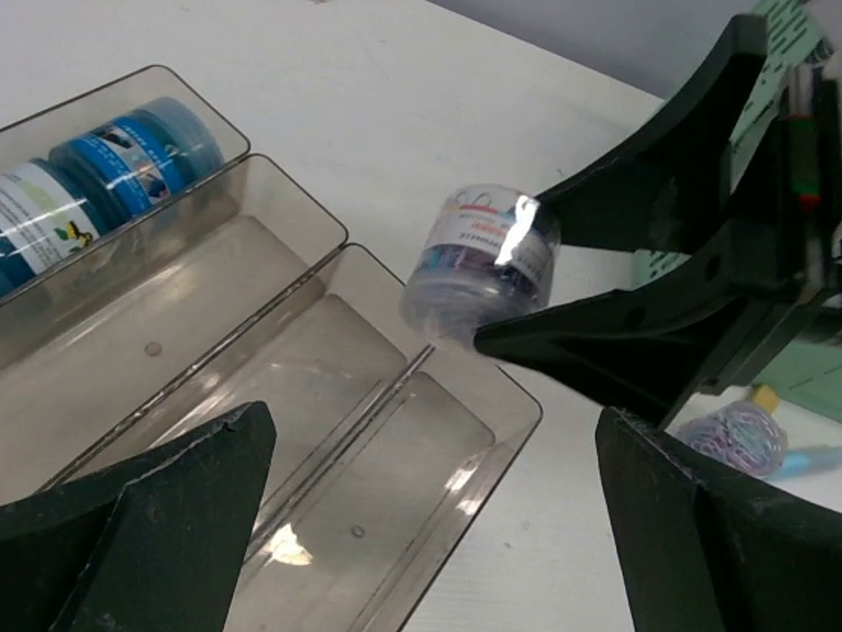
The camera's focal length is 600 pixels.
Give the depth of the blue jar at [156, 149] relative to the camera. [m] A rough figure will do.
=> About 0.32 m.
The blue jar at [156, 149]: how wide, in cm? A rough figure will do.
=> About 5 cm.
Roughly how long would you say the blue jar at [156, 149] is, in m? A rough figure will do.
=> About 0.08 m.
